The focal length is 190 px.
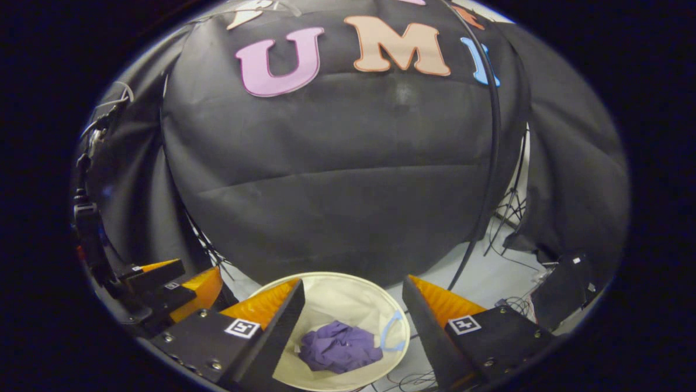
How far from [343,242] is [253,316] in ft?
1.962

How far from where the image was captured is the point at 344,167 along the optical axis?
0.557 meters

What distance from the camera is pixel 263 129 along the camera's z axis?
491 mm

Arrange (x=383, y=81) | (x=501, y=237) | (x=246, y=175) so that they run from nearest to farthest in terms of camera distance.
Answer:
(x=383, y=81), (x=246, y=175), (x=501, y=237)

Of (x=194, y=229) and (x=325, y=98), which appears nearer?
(x=325, y=98)

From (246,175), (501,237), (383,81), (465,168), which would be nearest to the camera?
(383,81)

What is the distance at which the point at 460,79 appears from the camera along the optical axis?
1.486ft

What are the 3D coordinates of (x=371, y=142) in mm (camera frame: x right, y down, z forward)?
(71, -182, 536)

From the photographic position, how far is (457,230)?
766mm

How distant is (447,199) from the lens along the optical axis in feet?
2.129

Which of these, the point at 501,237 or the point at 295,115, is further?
the point at 501,237

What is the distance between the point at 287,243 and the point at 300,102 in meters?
0.535

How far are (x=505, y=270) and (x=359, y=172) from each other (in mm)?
1138

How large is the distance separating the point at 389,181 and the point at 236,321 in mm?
571

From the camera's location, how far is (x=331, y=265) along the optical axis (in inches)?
27.73

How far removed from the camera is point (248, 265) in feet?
2.151

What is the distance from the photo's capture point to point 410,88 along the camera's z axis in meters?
0.472

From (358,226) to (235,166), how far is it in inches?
18.67

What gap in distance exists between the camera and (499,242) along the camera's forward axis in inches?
37.34

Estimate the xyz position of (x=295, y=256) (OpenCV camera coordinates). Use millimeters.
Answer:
(-202, 259, 658)

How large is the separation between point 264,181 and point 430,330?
1.901 ft

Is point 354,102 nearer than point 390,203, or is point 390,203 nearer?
point 354,102

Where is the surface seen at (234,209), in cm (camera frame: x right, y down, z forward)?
(-38.6, 4.6, 54.9)
